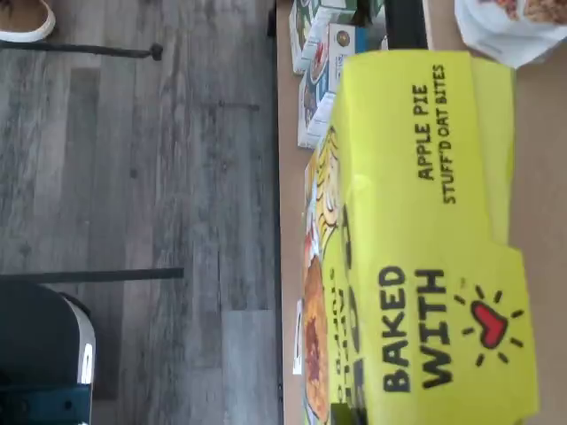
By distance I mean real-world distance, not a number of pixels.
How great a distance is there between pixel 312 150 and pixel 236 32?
1.132 feet

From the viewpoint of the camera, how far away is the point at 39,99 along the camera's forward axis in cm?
104.8

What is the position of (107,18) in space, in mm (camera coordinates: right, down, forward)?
(-384, -427, 1127)

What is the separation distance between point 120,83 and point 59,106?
0.411 ft

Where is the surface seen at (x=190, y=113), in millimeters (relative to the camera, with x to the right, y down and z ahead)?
(-203, -220, 1085)

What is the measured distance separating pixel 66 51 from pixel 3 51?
4.73 inches

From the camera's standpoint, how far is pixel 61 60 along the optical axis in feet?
3.546

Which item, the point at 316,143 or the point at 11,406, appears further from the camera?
the point at 316,143

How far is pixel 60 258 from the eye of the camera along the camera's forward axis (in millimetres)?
958

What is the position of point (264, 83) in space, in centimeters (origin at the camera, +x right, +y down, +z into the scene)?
(-5.7, -29.4, 113.4)

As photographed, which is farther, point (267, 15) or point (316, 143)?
point (267, 15)

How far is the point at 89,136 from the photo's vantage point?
3.404 feet

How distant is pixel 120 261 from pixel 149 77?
388 mm

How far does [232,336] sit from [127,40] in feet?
2.123

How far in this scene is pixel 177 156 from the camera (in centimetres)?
105.2

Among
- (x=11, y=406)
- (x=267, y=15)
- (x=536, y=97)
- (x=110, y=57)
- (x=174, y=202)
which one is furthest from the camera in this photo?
(x=267, y=15)

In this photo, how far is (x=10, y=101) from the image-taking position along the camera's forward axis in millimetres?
1038

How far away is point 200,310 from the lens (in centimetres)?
96.7

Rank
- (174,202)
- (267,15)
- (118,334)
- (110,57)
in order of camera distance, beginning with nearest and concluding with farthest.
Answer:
(118,334), (174,202), (110,57), (267,15)

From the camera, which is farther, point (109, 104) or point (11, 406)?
point (109, 104)

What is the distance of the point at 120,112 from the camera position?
106.2 centimetres

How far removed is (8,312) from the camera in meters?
0.601

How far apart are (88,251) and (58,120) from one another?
27.2cm
